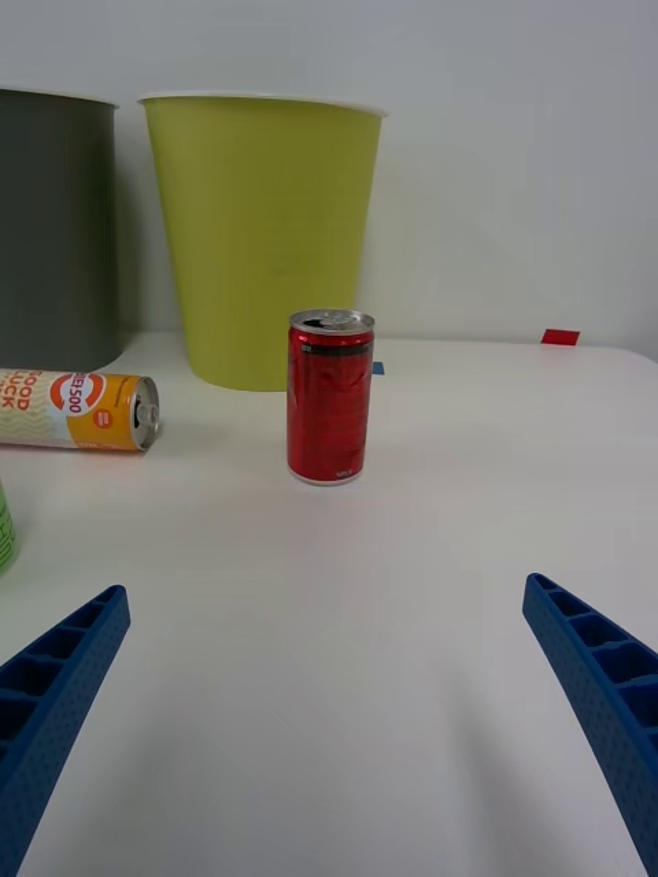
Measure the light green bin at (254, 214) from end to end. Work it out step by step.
Real size ≈ 23.0 cm
Edges: (235, 387), (263, 96)
Apparent size = sqrt((263 - 235)^2 + (387 - 96)^2) = 292 px
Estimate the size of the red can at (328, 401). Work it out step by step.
Real size ≈ 11.2 cm
Edges: (326, 484), (332, 310)
Apparent size = sqrt((332 - 326)^2 + (484 - 310)^2) = 174 px
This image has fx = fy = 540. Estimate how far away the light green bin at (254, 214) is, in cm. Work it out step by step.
Depth = focal length * real size / apparent size = 540 * 23.0 / 292 = 42.5 cm
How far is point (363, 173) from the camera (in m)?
0.446
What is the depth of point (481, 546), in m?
0.308
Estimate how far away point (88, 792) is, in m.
0.181
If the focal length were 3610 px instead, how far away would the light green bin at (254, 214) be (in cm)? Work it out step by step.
Depth = focal length * real size / apparent size = 3610 * 23.0 / 292 = 284.3 cm
